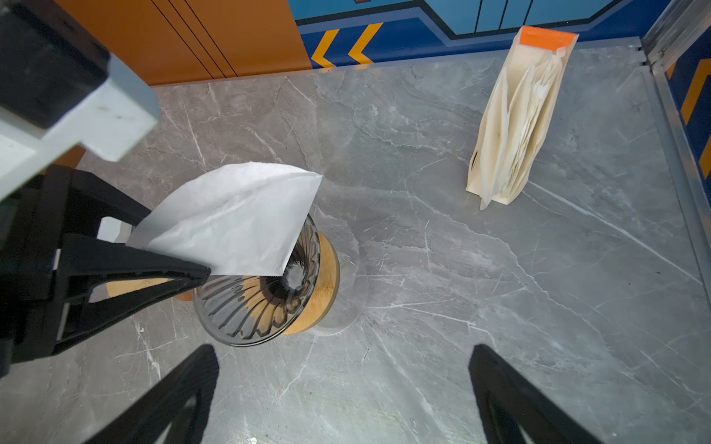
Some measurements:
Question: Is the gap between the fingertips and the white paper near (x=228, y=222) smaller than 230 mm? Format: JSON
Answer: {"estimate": true}

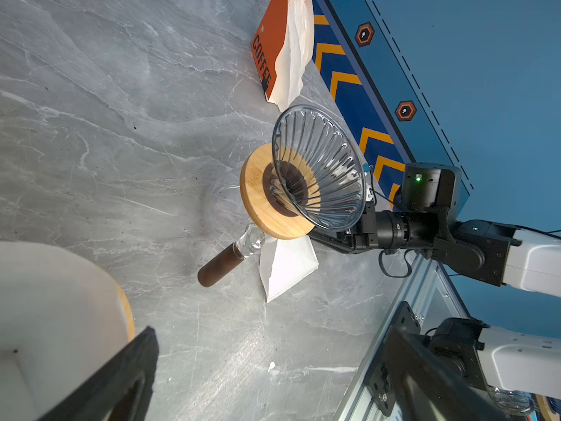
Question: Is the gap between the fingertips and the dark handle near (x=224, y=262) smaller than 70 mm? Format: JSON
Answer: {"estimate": false}

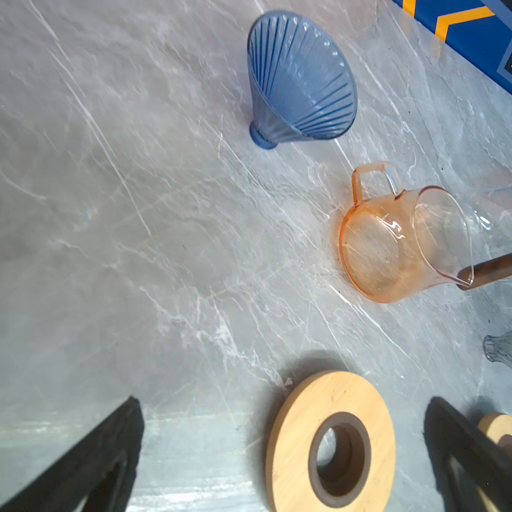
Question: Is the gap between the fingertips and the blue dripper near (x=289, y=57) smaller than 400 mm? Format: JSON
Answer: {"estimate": true}

